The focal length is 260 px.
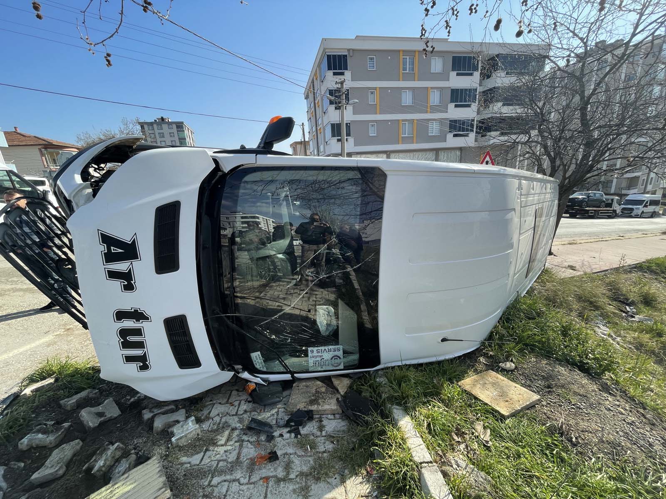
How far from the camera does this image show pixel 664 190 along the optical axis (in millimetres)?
37562

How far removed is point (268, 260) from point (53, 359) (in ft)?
8.76

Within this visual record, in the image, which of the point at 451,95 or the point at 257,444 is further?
the point at 451,95

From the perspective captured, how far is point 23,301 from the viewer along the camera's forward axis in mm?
4258

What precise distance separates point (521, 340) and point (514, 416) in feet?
3.77

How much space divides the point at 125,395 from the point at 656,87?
388 inches

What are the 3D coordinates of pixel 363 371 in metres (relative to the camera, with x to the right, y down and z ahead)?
(0.27, 1.07, 2.29)

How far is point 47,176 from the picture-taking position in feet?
58.4

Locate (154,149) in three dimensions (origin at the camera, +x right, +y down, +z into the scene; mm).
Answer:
(-1350, -761, 1976)

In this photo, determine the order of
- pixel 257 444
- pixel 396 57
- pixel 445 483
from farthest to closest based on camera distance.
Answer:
pixel 396 57
pixel 257 444
pixel 445 483

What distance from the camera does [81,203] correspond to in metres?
1.76

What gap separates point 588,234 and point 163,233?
15901 mm

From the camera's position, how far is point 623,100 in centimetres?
516

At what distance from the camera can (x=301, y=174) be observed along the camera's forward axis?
1.86m

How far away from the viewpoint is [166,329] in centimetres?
177

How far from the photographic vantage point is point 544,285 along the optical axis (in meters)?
4.61

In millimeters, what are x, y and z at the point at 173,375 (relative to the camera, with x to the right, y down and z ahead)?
(-1157, 918, 1897)

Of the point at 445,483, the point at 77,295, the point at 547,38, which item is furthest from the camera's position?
the point at 547,38

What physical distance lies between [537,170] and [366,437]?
8618 millimetres

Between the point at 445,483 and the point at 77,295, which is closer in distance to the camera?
the point at 445,483

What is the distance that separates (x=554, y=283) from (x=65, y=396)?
21.7 ft

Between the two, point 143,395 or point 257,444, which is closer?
point 257,444

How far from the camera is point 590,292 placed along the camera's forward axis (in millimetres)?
4227
